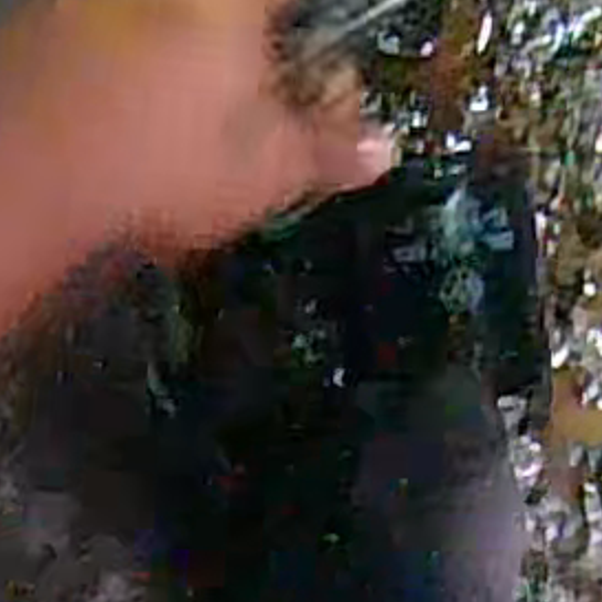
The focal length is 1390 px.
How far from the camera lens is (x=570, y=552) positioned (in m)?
0.531

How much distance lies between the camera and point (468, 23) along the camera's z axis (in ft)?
1.659

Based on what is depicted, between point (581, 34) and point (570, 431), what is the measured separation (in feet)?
0.490

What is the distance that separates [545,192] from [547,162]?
1.1 centimetres

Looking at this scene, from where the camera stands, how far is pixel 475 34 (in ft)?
1.660

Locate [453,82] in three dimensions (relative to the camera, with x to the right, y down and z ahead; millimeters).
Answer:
(56, -80, 510)

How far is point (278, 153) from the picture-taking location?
35.5 centimetres

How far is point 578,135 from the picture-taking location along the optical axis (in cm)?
50.9

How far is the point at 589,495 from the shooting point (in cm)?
52.8

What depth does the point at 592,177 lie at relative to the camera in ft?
1.673

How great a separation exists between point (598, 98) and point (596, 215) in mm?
43

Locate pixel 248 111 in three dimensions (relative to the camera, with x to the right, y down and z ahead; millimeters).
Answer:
(-13, -46, 346)

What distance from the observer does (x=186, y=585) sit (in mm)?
542

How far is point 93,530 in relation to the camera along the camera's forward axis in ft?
1.807

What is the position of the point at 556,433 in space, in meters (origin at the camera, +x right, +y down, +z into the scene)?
(0.098, 0.051, 0.526)
